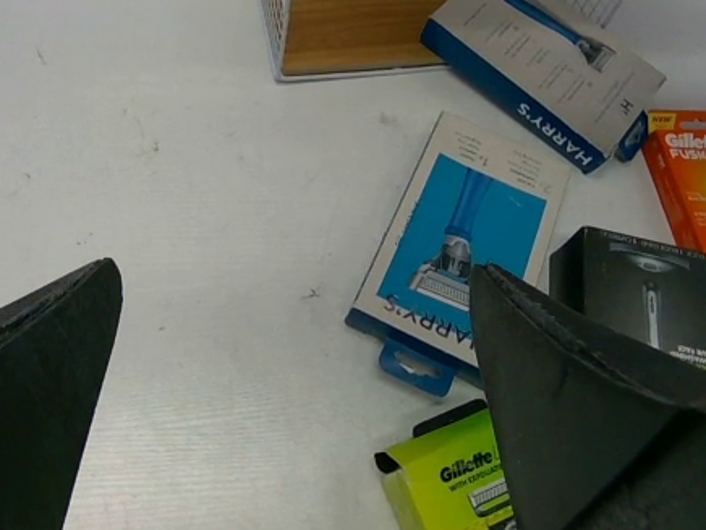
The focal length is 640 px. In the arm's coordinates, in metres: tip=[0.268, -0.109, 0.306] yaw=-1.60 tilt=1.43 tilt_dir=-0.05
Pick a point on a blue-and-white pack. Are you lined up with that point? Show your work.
Blue-and-white pack: at (481, 196)
Spot straight below the gripper: (248, 463)
Gap right in the image ≈ 0.159 m
Gap up in the image ≈ 0.187 m
Image right, in the arm's axes = (cos(yaw), sin(yaw)) = (cos(-1.60), sin(-1.60)) = (-0.029, -1.000)
Image up, in the arm's axes = (-sin(yaw), cos(yaw)) = (1.000, -0.029)
Move = gap right × image right + gap up × image up = 0.159 × (-0.029, -1.000) + 0.187 × (1.000, -0.029) = (0.182, -0.164) m
New position = tip + move = (0.268, -0.109) + (0.182, -0.164) = (0.450, -0.273) m
Length of the move = √(0.182² + (-0.164)²) = 0.245 m
Lined up (within 0.02 m)? 0.245 ≥ 0.02, so no
